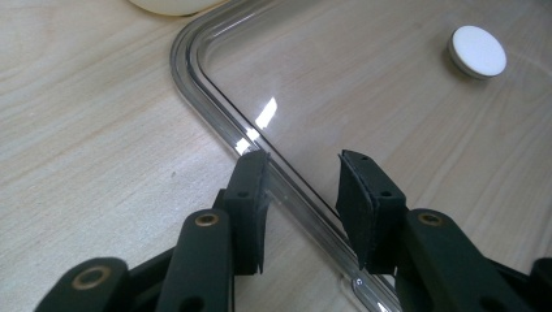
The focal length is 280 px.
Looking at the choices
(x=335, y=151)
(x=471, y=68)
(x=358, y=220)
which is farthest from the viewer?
(x=471, y=68)

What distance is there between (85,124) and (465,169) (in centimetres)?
17.8

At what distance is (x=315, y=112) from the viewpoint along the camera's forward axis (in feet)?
0.449

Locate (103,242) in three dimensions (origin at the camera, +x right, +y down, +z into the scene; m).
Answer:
(-0.059, 0.029, 0.096)

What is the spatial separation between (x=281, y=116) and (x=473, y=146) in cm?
10.9

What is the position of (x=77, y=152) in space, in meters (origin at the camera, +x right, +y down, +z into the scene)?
(-0.074, -0.001, 0.104)

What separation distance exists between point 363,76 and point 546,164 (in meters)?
0.119

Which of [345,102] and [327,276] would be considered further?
[345,102]

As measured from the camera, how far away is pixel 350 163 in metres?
0.086

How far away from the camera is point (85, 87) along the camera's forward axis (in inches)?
4.48

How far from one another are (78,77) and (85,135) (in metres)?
0.027

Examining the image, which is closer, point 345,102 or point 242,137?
point 242,137

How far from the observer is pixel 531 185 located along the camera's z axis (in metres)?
0.154

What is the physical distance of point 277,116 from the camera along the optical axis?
0.429 ft

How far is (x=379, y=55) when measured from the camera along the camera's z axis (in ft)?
0.534

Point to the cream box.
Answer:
(169, 7)

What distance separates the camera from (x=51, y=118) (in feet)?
0.349

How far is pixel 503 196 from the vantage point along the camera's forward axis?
5.73 inches
